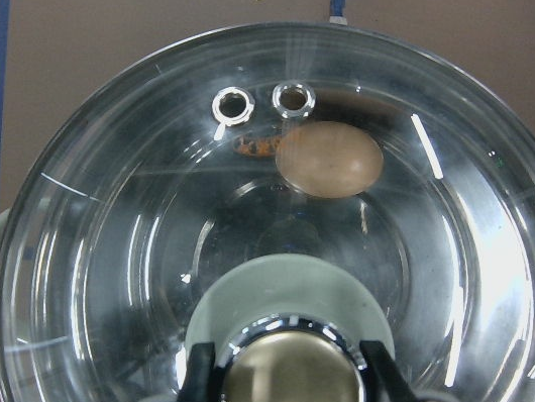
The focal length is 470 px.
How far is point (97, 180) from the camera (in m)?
0.20
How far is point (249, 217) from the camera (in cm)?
28.5
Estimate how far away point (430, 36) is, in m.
0.32
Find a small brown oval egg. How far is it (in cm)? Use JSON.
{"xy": [328, 159], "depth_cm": 24.9}
